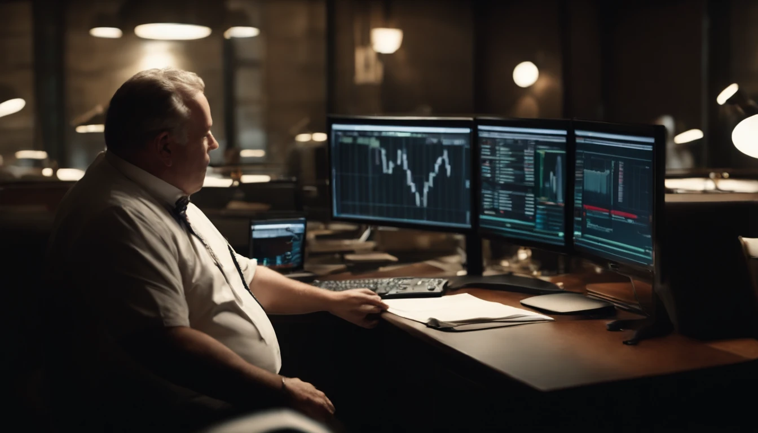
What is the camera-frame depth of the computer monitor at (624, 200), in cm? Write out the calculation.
Opposite edges: (627, 125), (620, 270)
True size across the line of sight ≈ 34.7 cm
Size in the image = √((627 - 620)² + (270 - 125)²) = 145 px
Focal length ≈ 760 px
Depth = focal length × true size / size in the image = 760 × 34.7 / 145 = 181.9 cm
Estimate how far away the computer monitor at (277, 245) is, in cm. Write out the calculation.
Opposite edges: (249, 245), (305, 245)
True size across the line of sight ≈ 18.1 cm
Size in the image = 305 - 249 = 56 px
Depth = focal length × true size / size in the image = 760 × 18.1 / 56 = 245.6 cm
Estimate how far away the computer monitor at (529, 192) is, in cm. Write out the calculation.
Opposite edges: (523, 119), (523, 245)
True size across the line of sight ≈ 36.1 cm
Size in the image = 245 - 119 = 126 px
Depth = focal length × true size / size in the image = 760 × 36.1 / 126 = 217.7 cm
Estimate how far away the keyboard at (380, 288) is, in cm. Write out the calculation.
Opposite edges: (313, 285), (447, 285)
True size across the line of sight ≈ 38.3 cm
Size in the image = 447 - 313 = 134 px
Depth = focal length × true size / size in the image = 760 × 38.3 / 134 = 217.2 cm
